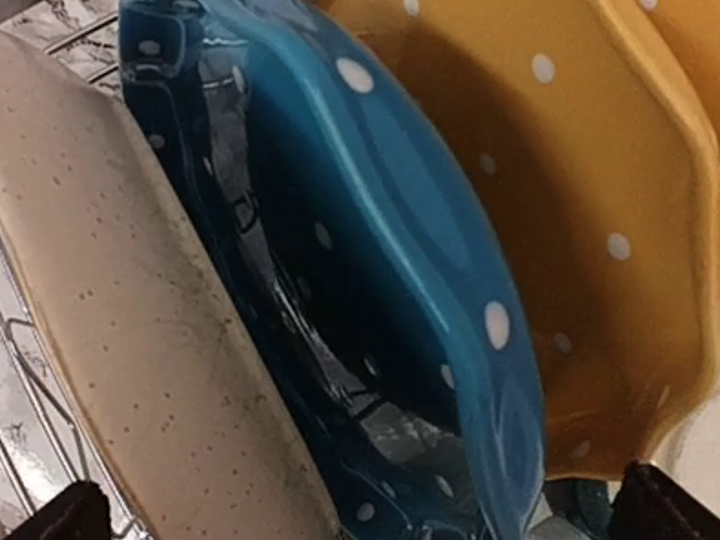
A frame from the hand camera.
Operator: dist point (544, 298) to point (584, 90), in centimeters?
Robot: 6.8
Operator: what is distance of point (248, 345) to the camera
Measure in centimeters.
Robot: 11.2
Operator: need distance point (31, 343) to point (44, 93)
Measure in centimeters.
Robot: 20.9
